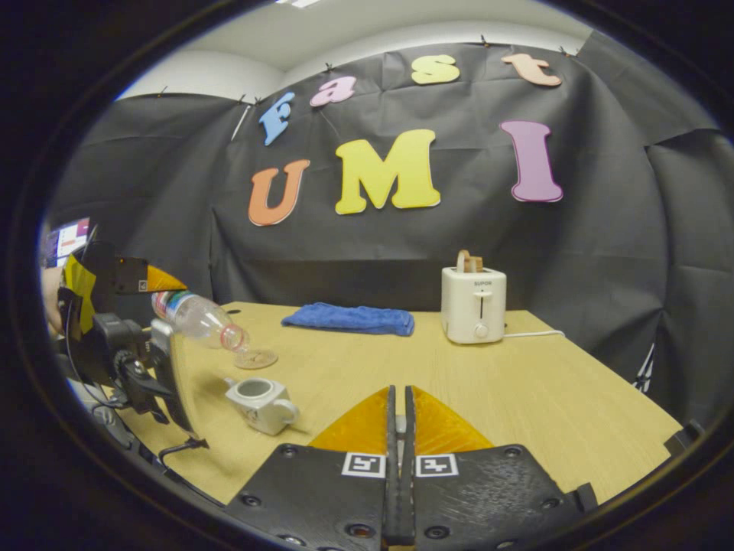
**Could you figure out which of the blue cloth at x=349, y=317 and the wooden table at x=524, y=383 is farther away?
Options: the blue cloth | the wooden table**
the blue cloth

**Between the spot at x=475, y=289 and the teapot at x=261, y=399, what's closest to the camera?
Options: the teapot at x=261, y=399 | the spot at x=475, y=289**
the teapot at x=261, y=399

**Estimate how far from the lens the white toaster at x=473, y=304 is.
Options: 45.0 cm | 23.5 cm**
45.0 cm

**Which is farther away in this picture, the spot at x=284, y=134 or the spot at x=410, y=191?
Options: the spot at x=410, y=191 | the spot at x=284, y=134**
the spot at x=284, y=134

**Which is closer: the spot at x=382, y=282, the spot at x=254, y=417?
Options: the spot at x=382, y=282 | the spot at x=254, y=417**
the spot at x=254, y=417

